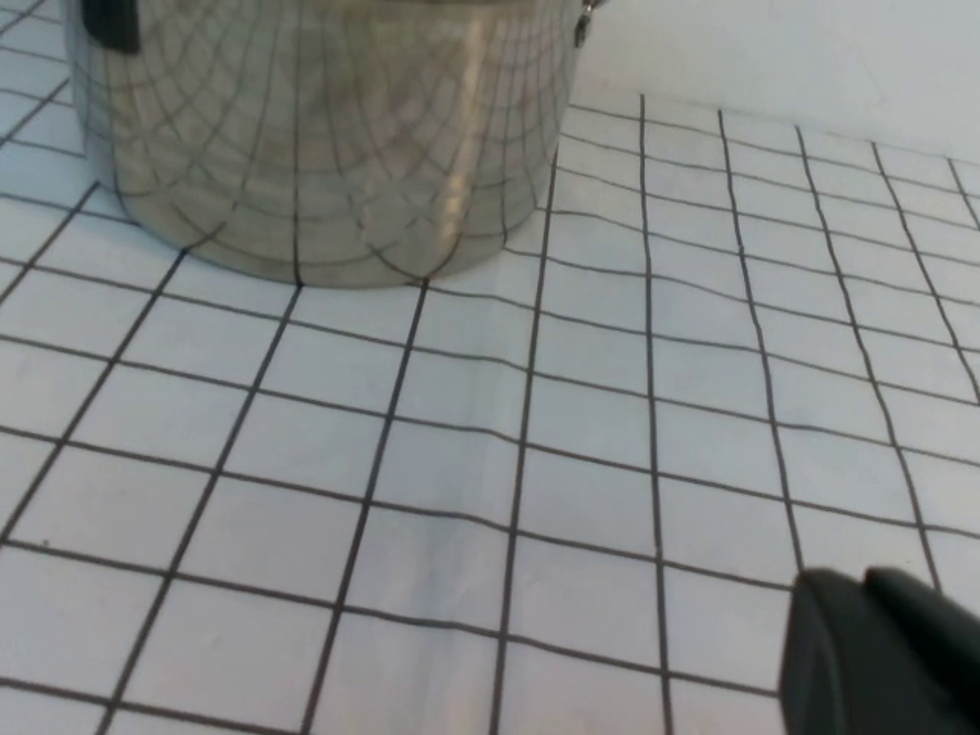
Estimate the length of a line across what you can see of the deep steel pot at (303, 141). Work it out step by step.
Actual size ≈ 19.5 cm
Opposite edges: (84, 143), (556, 143)
Size in the image = 556 − 84 = 472 px
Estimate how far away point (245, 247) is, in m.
0.366
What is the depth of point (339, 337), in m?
0.359
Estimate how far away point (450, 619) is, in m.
0.277
